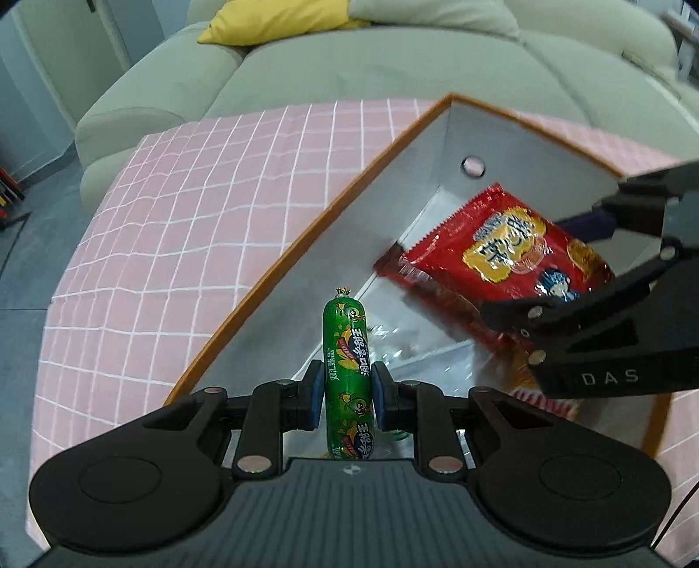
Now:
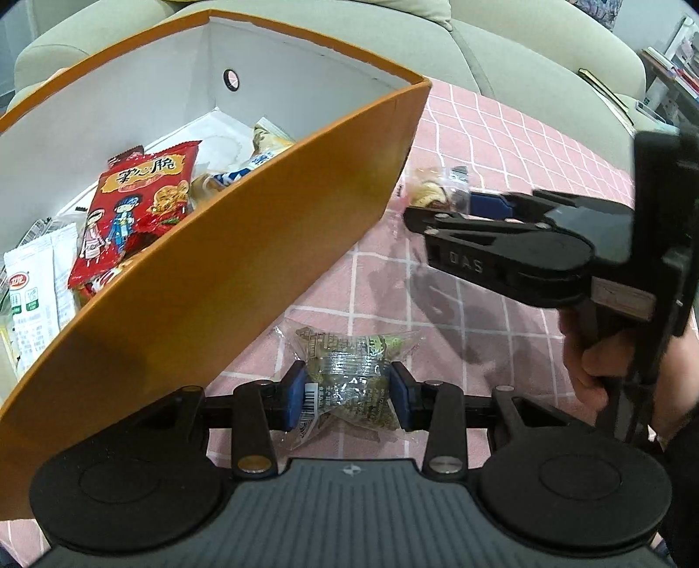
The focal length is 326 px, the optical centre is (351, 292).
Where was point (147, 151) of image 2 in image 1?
[403, 245]
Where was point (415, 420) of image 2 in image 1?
on the gripper
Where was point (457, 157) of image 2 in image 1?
hidden
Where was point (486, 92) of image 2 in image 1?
[593, 119]
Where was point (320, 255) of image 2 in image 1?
hidden
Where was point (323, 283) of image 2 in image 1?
hidden
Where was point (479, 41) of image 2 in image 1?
[553, 52]
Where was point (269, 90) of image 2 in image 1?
[524, 186]
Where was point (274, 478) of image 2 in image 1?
on the gripper
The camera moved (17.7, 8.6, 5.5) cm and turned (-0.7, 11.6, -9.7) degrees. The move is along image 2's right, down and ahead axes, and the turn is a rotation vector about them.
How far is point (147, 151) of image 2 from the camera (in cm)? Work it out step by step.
In image 1: (403, 245)
Lens distortion: too large to triangulate
Estimated depth ≈ 23.3 cm
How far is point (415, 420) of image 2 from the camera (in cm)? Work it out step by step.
In image 1: it moves with the camera, so can't triangulate
Estimated depth ≈ 9.9 cm
